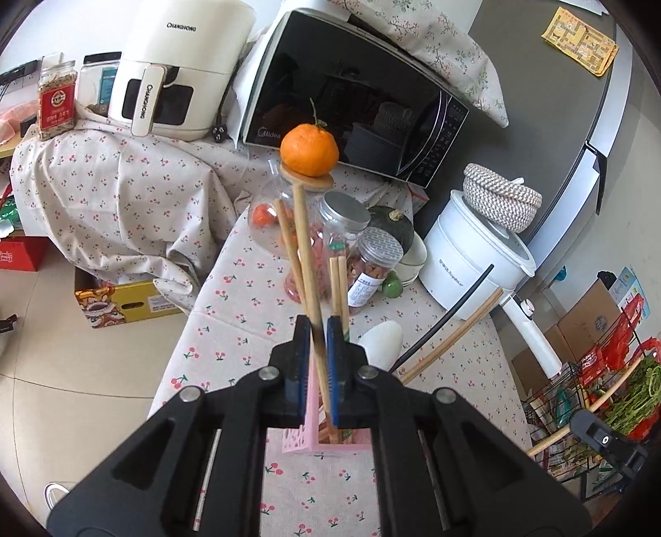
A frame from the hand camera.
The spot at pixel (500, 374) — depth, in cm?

37.0

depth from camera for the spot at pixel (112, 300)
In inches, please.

16.0

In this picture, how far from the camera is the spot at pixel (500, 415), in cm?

29.3

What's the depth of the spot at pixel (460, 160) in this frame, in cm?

64.0

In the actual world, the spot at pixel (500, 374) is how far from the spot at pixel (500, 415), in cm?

9.9

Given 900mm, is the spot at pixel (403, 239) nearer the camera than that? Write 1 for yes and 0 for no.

1

